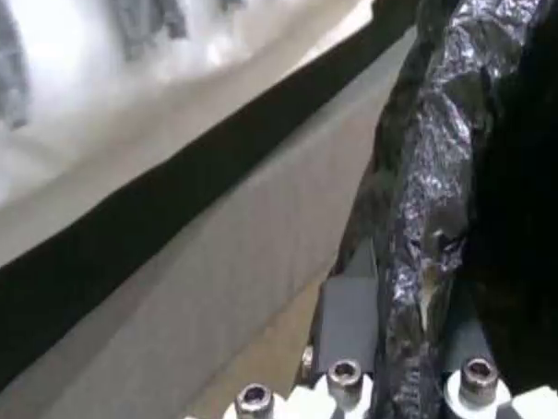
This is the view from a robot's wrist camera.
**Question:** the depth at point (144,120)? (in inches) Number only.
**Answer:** 10.2

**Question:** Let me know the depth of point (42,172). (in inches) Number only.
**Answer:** 8.6

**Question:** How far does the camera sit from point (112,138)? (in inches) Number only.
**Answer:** 9.8

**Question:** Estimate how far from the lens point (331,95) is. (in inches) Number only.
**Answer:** 22.6

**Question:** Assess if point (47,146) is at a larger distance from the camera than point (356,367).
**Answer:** Yes.

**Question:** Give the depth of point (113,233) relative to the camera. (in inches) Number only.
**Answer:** 13.0

